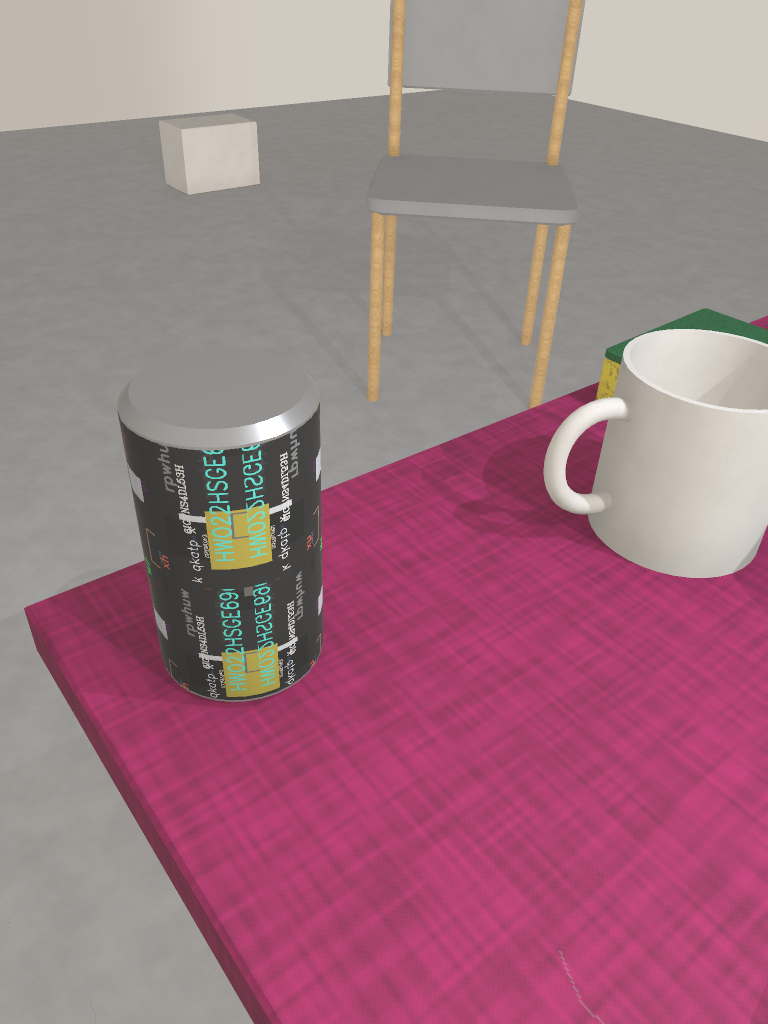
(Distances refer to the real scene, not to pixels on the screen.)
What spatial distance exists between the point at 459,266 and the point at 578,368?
784 mm

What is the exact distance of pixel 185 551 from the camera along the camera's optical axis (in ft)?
0.877

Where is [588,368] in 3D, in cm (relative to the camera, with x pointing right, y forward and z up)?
(52.9, 208.5, 37.1)

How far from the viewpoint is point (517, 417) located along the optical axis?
1.657 feet

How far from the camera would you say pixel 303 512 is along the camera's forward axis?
0.904 feet

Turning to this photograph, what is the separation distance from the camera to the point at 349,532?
40.4 centimetres

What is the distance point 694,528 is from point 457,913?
8.05 inches

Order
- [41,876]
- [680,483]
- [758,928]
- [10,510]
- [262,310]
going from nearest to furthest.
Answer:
[758,928], [680,483], [41,876], [10,510], [262,310]

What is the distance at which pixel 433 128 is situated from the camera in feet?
14.719

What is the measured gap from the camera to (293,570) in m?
0.284

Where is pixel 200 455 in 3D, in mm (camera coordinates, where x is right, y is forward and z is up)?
(-55, 243, 17)

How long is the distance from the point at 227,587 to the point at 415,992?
13.5cm

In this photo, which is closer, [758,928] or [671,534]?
[758,928]

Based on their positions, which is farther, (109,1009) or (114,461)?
(114,461)

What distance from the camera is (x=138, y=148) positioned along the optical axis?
12.683 feet

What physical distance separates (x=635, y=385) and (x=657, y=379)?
62mm

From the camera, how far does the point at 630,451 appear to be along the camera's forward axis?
370 millimetres

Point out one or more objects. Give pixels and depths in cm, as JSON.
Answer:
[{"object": "can", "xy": [229, 516], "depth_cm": 25.8}]
